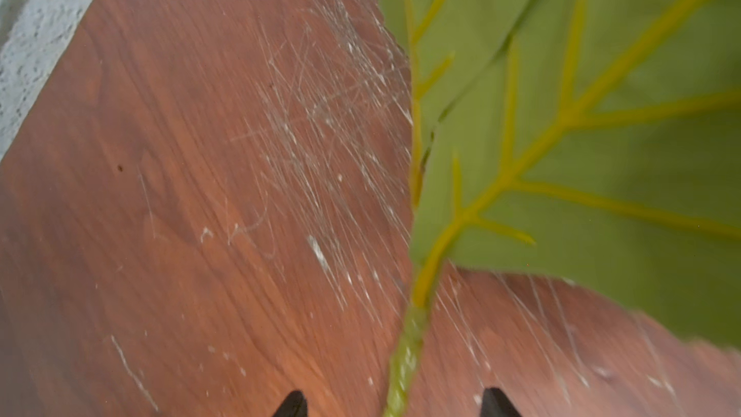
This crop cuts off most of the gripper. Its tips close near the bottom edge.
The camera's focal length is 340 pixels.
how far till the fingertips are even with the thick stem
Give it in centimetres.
3.7
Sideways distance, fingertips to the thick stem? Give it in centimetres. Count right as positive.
+0.2
